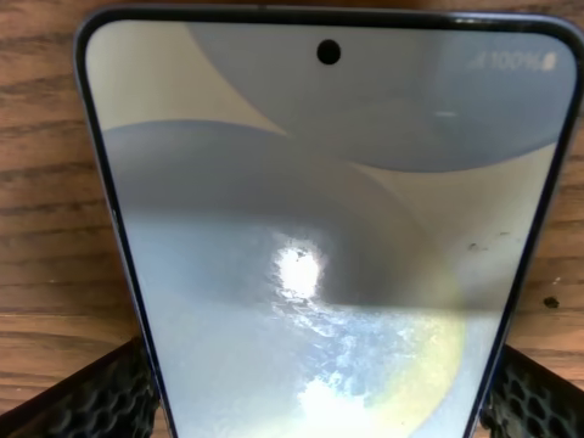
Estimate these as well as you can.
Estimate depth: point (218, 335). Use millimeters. 78 mm.
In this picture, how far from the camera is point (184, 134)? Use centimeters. 6.1 cm.
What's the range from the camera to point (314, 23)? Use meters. 0.052 m.
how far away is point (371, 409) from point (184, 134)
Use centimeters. 6.8 cm.
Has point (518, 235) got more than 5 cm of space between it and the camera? Yes.
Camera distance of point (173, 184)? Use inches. 2.5 in.
